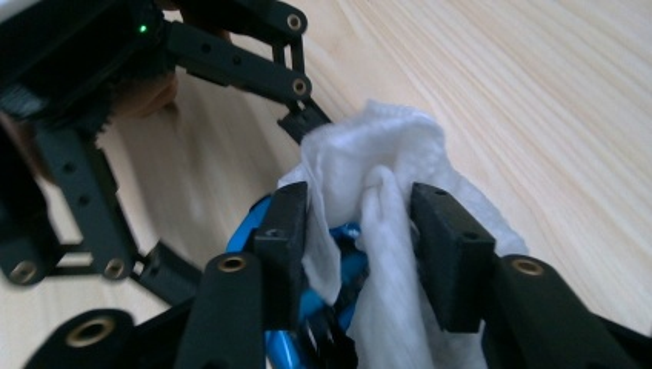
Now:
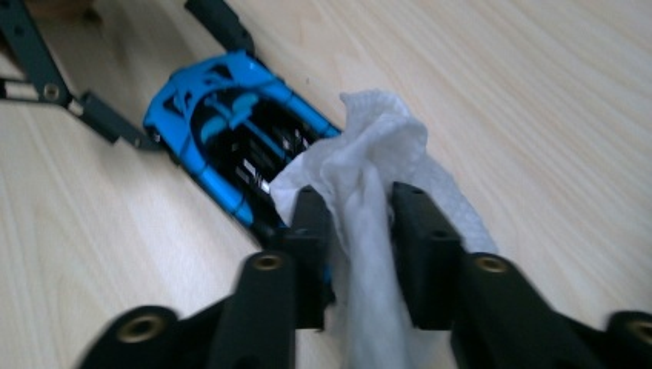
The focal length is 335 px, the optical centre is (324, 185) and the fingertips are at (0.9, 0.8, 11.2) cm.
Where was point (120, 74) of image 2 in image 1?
[193, 182]
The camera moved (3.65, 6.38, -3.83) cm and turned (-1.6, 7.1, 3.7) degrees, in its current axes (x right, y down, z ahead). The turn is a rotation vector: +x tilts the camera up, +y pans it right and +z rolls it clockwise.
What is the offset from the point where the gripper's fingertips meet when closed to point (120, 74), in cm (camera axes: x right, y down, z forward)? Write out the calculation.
Same point in image 1: (193, 182)
Lens distortion: small
Corrected for the turn = (193, 182) rotated by (1.6, -7.1, -3.7) degrees = (142, 183)
Parallax in y = 183 - 74 = 109 px
Pixels from centre = 183 - 185 = -2 px
Depth = (focal length * move down - pixels from centre * move ahead) / parallax = (335 * 6.38 - (-2) * (-3.83)) / 109 = (2137.3 - 7.66) / 109 = 2129.64 / 109 = 19.5 cm
Right of the camera = (x - centre x) * depth / focal length = (120 - 324) * 19.5 / 335 = -11.9 cm
Down from the camera = (y - centre y) * depth / focal length = (74 - 185) * 19.5 / 335 = -6.5 cm
Offset = (right, down, depth) - fingertips = (-11.9, -6.5, 19.5) - (0.9, 0.8, 11.2) = (-12.8, -7.3, 8.3) cm
Between the fingers? no
